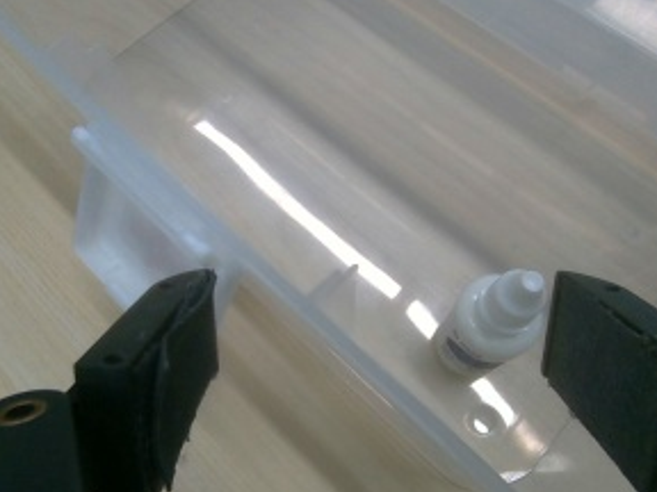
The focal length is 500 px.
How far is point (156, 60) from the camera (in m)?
0.287
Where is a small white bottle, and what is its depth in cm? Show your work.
Position in the image: (491, 329)
Edges: (471, 283), (512, 356)
Size in pixels = sqrt((512 - 471)^2 + (356 - 283)^2) = 84 px
Real size ≈ 2.9 cm
Depth = focal length * real size / size in pixels = 500 * 2.9 / 84 = 17.3 cm
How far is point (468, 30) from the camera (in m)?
0.289
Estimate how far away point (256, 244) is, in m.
0.244
